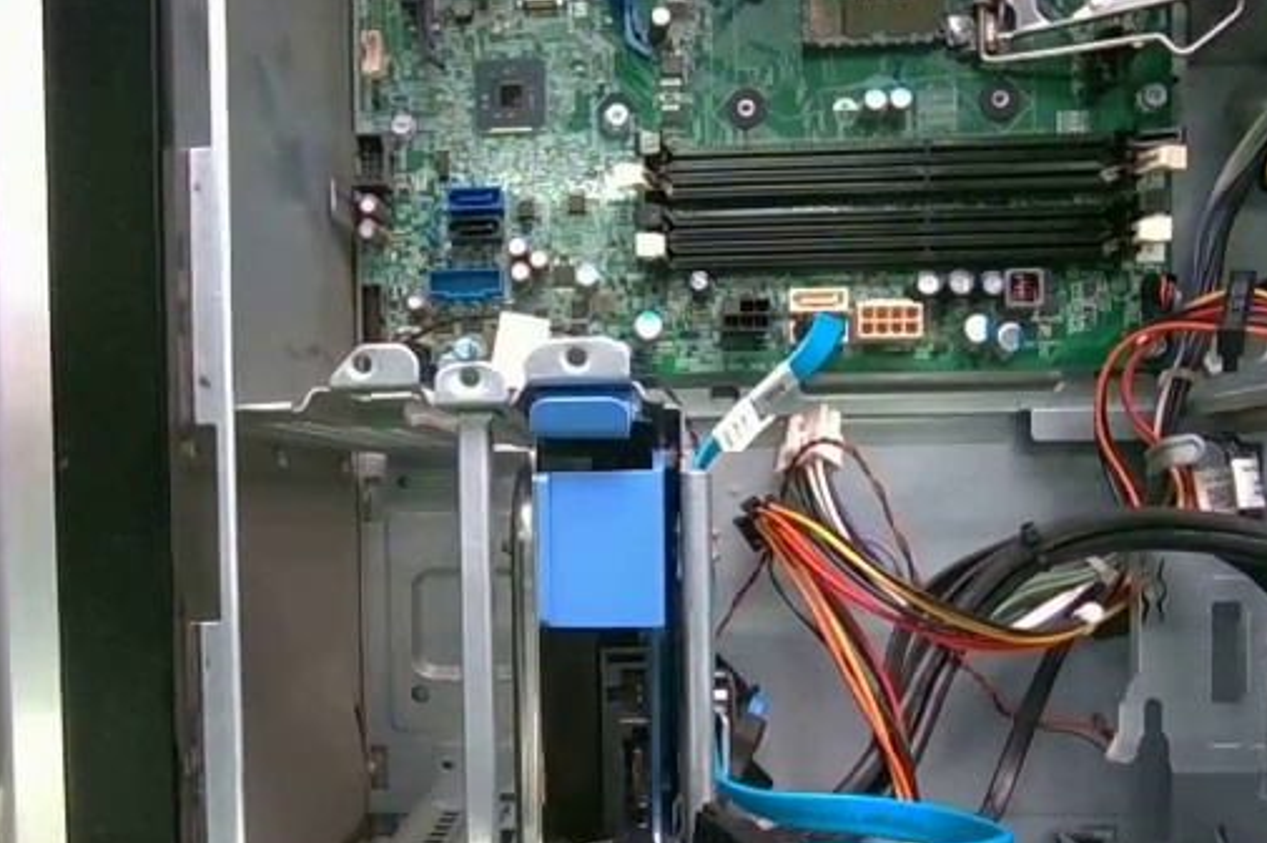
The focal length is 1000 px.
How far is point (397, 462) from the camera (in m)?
0.321
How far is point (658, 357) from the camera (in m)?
0.302
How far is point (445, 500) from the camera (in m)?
0.321
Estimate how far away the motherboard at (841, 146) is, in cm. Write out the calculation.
True size ≈ 23.0 cm
Opposite edges: (357, 146), (1145, 146)
Size in the image = 1145 - 357 = 788 px
Distance from the camera = focal length · true size / size in the image = 1000 · 23.0 / 788 = 29.2 cm
